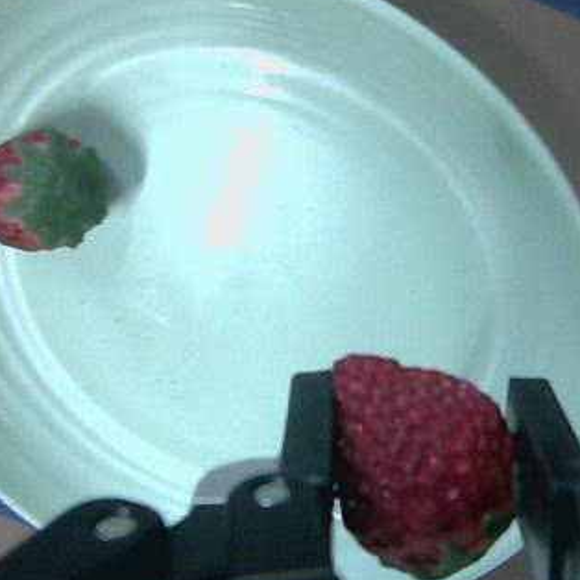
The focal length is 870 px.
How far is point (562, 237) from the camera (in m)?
0.199
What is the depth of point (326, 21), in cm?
19.1
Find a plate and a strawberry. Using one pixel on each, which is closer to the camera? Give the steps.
Plate: at (333, 193), depth ≈ 22.3 cm
Strawberry: at (423, 442), depth ≈ 13.8 cm
Compare the depths: 13.8 < 22.3
Closer to the camera: strawberry
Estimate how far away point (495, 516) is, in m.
0.138
